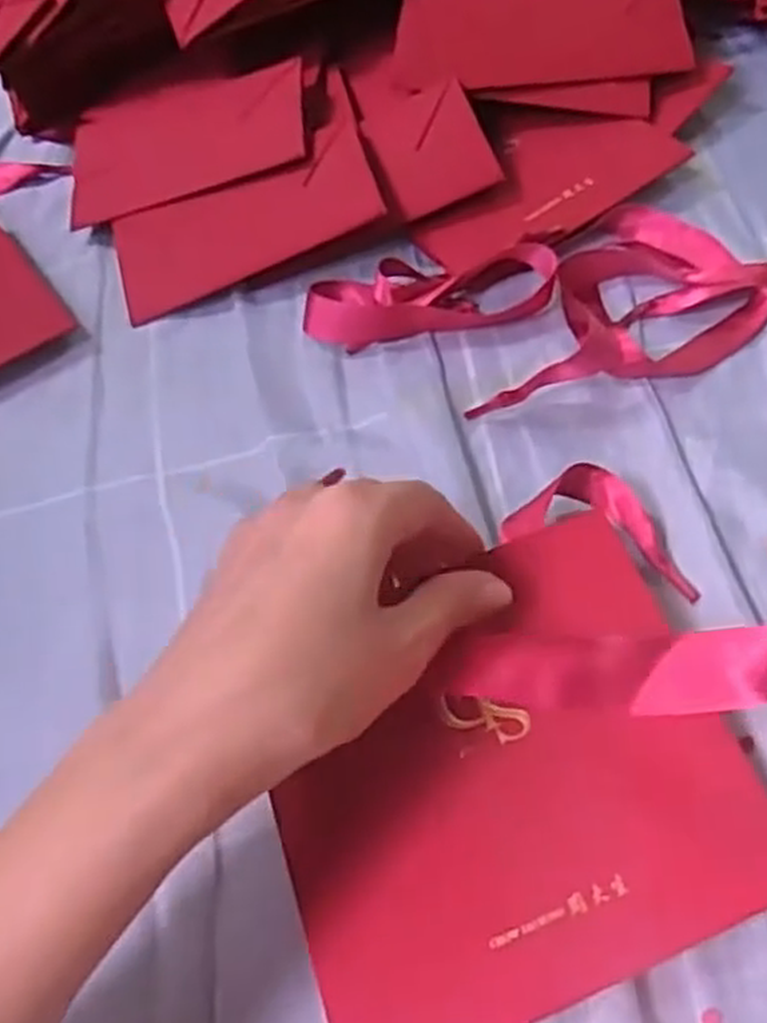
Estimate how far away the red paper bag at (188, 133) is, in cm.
49.4
